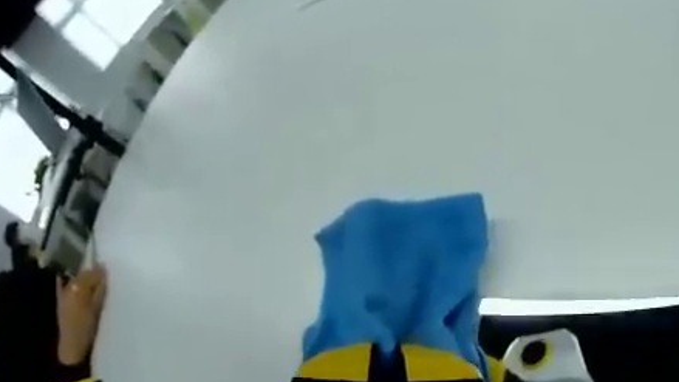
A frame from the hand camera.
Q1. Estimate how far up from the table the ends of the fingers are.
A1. 16 millimetres

